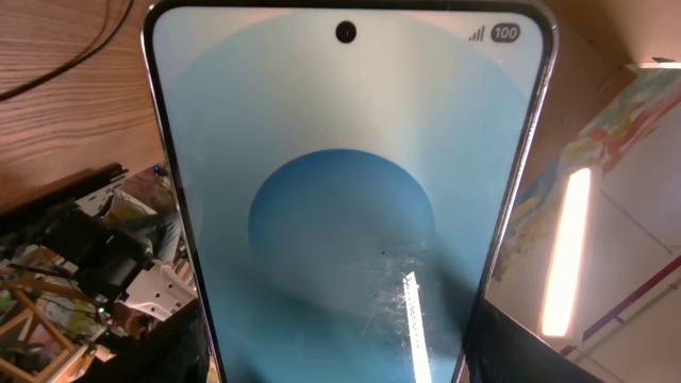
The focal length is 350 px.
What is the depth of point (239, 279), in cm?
8.3
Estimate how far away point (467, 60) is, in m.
0.062
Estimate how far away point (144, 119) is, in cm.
54.6
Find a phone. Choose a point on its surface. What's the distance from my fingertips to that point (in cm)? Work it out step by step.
Where the fingertips would meet: at (339, 313), depth: about 9.5 cm
Phone: at (348, 107), depth: about 6.6 cm
Ahead = object depth - fingertip depth = 6.6 - 9.5 = -2.9 cm
Right of the fingertips: about 0.2 cm
Down from the fingertips: about -5.0 cm
Distance = sqrt(ahead^2 + right^2 + down^2) = sqrt((-2.9)^2 + 0.2^2 + (-5.0)^2) = 5.8 cm
